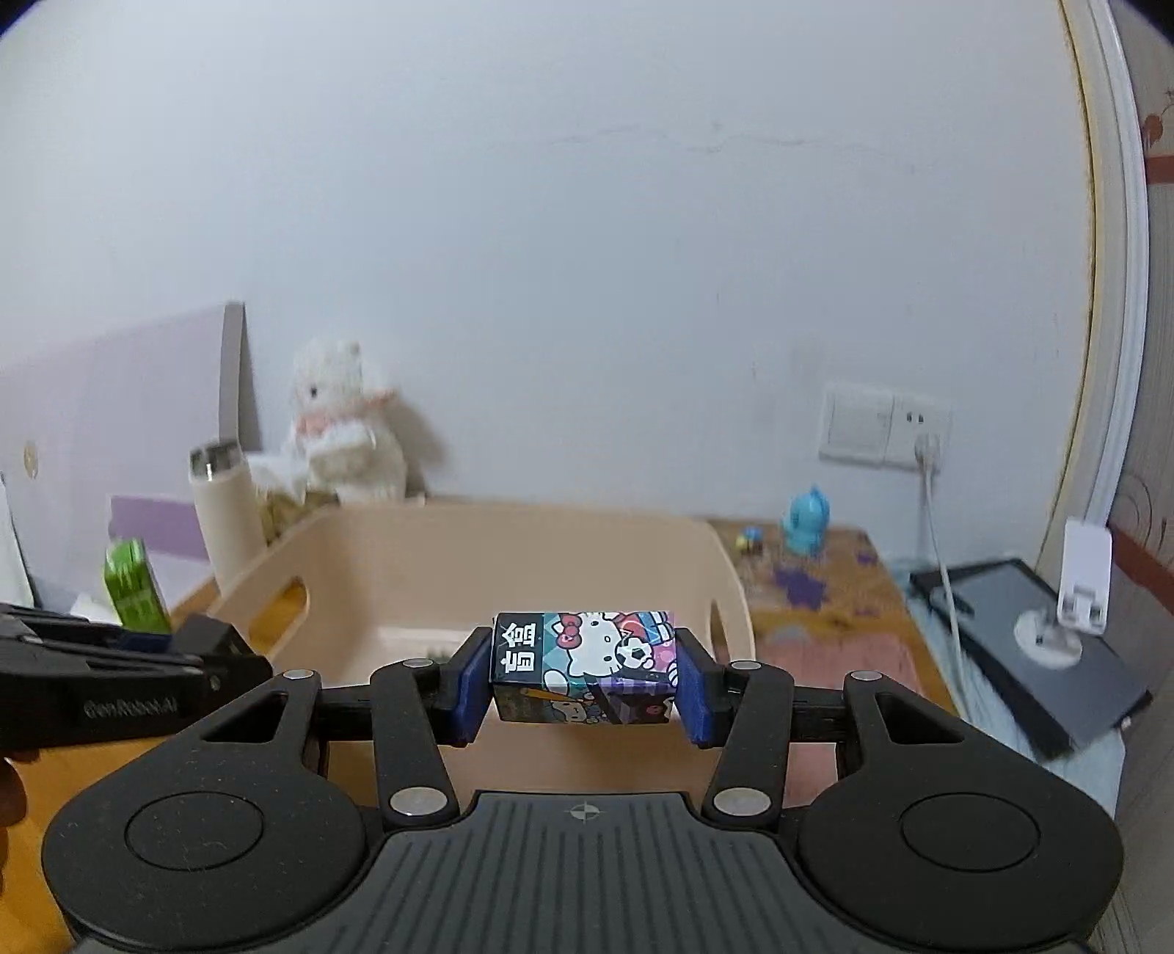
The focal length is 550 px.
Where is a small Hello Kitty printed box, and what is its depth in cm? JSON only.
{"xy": [560, 667], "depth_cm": 12.6}
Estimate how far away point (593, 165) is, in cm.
52.3
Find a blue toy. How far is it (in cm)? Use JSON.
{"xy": [805, 525], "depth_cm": 56.7}
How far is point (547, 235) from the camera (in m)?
0.566
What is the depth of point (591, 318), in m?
0.600
